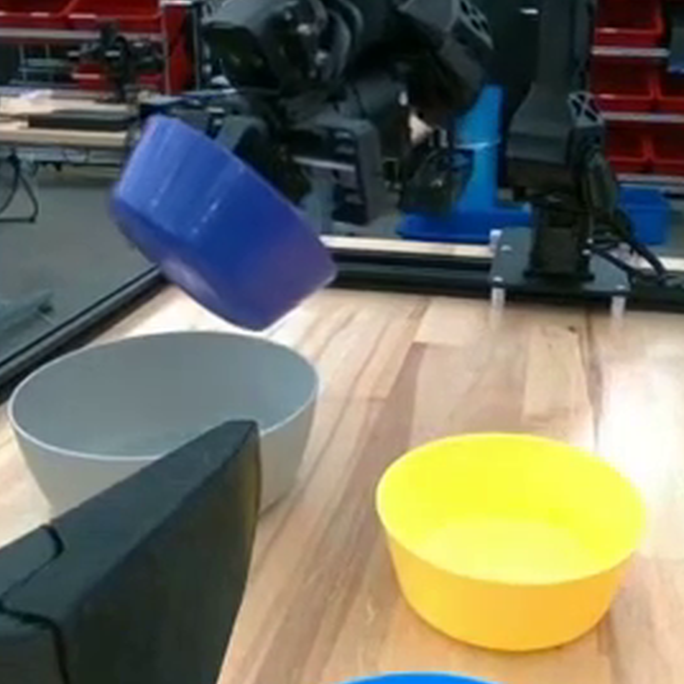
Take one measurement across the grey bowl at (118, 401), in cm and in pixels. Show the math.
True span ≈ 14.8 cm
Edges: (14, 427), (312, 416)
Span in pixels = √((312 − 14)² + (427 − 416)²) = 298 px
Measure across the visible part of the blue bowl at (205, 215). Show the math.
True span ≈ 10.0 cm
Edges: (131, 156), (300, 301)
Span in pixels = √((300 − 131)² + (301 − 156)²) = 223 px
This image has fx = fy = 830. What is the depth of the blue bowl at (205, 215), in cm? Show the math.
Distance = focal length × true span / span in pixels = 830 × 10.0 / 223 = 37.2 cm
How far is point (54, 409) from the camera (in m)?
0.440
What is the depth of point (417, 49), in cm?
53.7
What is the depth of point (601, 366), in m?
0.623
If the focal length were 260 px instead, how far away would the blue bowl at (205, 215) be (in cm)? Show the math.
Distance = focal length × true span / span in pixels = 260 × 10.0 / 223 = 11.7 cm
